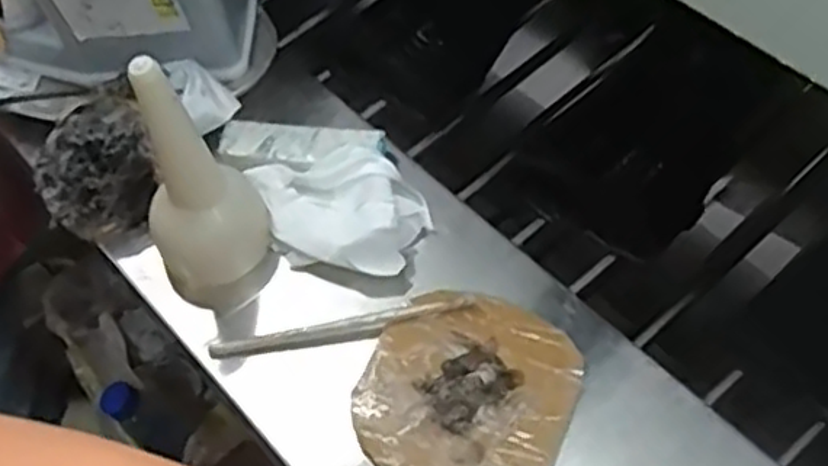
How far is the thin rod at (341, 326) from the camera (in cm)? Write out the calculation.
Edges: (209, 356), (473, 303)
Physical size ≈ 19.8 cm
Size in the image = √((473 − 209)² + (356 − 303)²) = 269 px
Focal length ≈ 870 px
Depth = focal length × physical size ÷ size in the image = 870 × 19.8 ÷ 269 = 64.0 cm
